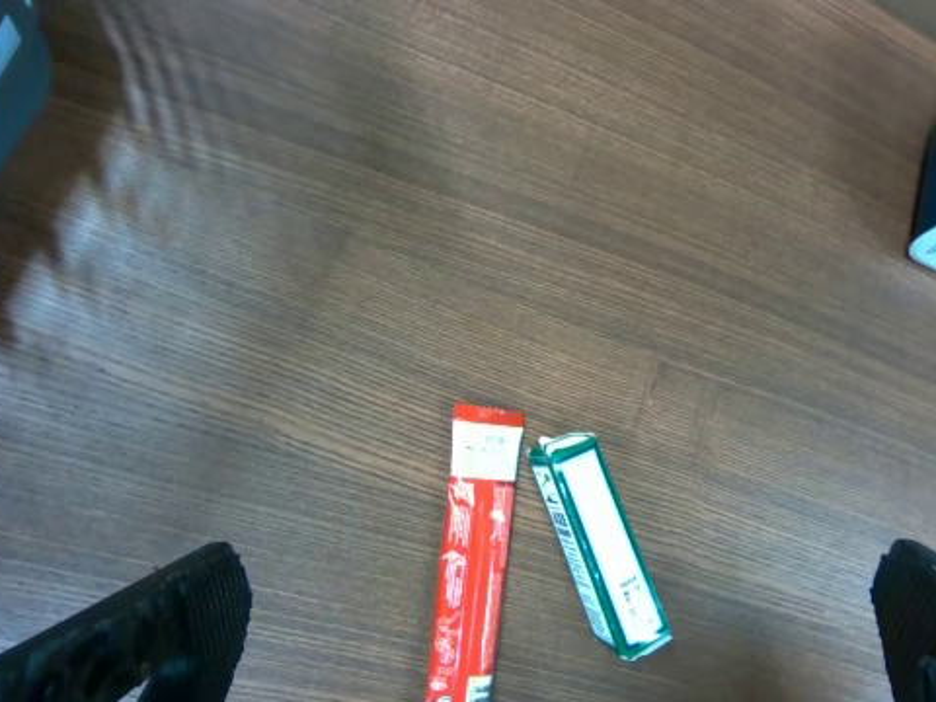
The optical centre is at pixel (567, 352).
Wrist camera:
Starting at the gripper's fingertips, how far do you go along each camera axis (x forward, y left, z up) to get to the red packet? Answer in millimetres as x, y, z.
(194, 34, -1)

